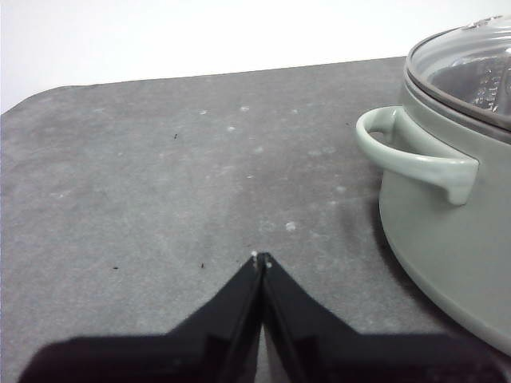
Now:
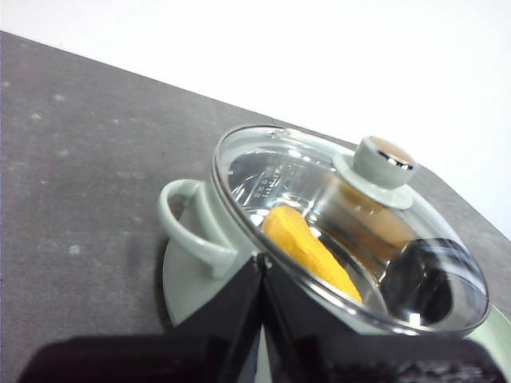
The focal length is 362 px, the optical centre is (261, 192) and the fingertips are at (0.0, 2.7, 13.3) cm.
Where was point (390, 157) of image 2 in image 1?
out of view
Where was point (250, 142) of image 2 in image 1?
[449, 54]
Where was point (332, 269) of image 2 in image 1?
out of view
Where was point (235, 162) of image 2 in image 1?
[437, 80]
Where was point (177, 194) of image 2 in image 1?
[375, 127]
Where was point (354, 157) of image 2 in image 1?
out of view
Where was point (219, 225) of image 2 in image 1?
[440, 138]
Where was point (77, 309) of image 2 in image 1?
[308, 278]
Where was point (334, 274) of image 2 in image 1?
out of view
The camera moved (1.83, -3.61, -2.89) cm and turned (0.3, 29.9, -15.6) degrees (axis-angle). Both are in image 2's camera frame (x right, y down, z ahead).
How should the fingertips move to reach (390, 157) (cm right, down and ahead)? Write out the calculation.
Match in image 1: out of view, so can't triangulate
Depth by eye ≈ 26.0 cm
Right of the camera = (x - centre x) × depth / focal length = (390 - 261) × 26.0 / 362 = 9.3 cm
Down from the camera = (y - centre y) × depth / focal length = (157 - 192) × 26.0 / 362 = -2.5 cm
From the fingertips = (right, down, depth) - fingertips = (9.3, -2.5, 26.0) - (0.0, 2.7, 13.3) = (9.3, -5.2, 12.7) cm
Would the fingertips close on that exact spot? no
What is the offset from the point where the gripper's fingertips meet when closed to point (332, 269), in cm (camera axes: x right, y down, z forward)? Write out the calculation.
Match in image 1: out of view, so can't triangulate
Depth by eye ≈ 30.9 cm
Right of the camera = (x - centre x) × depth / focal length = (332 - 261) × 30.9 / 362 = 6.1 cm
Down from the camera = (y - centre y) × depth / focal length = (269 - 192) × 30.9 / 362 = 6.6 cm
From the fingertips = (right, down, depth) - fingertips = (6.1, 6.6, 30.9) - (0.0, 2.7, 13.3) = (6.1, 3.9, 17.6) cm
Would the fingertips close on that exact spot? no
